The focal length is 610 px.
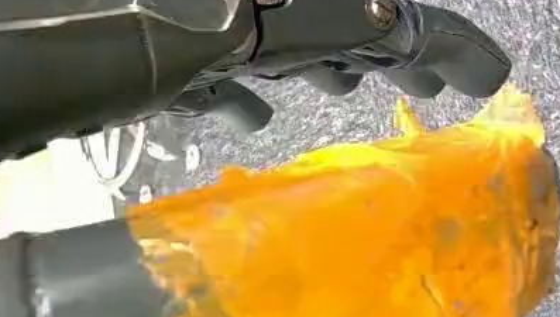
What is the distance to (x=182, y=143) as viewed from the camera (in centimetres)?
97.5

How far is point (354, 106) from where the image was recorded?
69.7cm

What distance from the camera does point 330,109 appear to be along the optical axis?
72.5 centimetres

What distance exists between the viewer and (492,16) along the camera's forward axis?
1.881 ft

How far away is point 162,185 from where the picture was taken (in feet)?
3.331
